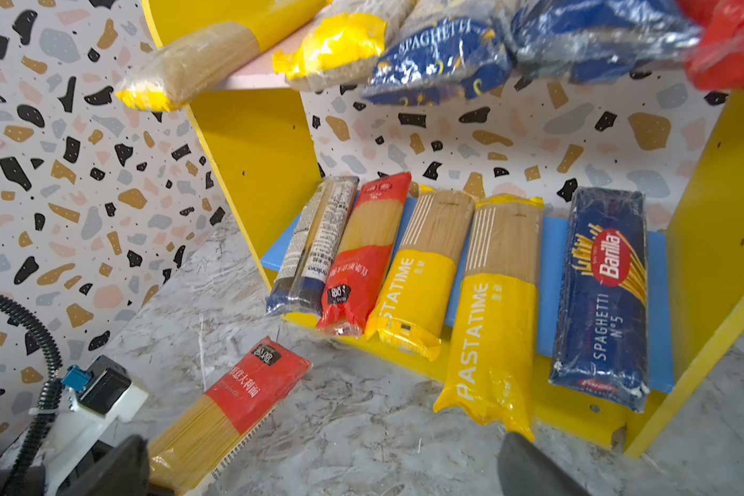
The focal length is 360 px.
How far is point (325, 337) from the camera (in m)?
0.606
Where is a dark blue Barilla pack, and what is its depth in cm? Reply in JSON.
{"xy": [599, 363], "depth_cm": 29.7}
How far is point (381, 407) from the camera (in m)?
0.500
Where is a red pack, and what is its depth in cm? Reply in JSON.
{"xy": [358, 268], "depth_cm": 43.6}
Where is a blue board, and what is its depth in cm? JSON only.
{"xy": [556, 226], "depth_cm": 46.3}
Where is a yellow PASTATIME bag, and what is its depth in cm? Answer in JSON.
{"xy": [493, 350], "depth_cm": 33.1}
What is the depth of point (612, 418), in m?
0.415
